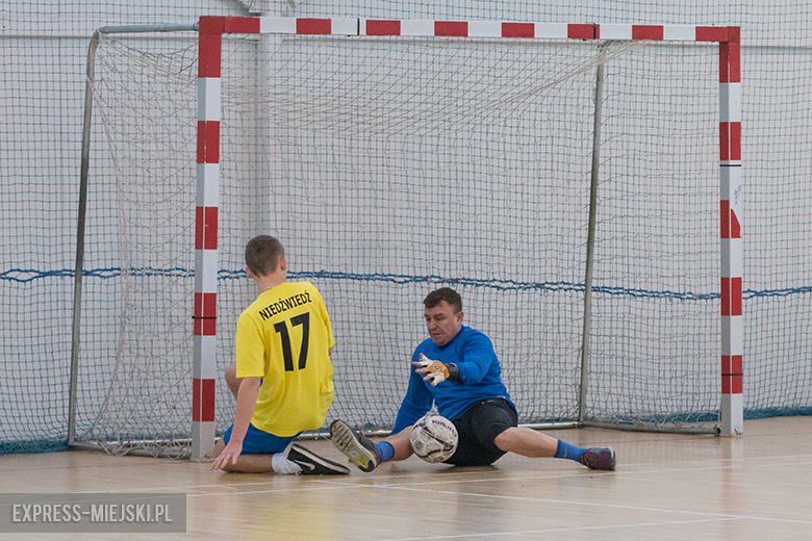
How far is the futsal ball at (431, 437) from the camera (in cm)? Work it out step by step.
Edge pixels: (432, 412), (432, 463)
Physical size ≈ 29.8 cm
Size in the image = 463 − 412 = 51 px
Focal length ≈ 2470 px
Depth = focal length × physical size ÷ size in the image = 2470 × 29.8 ÷ 51 = 1443.3 cm
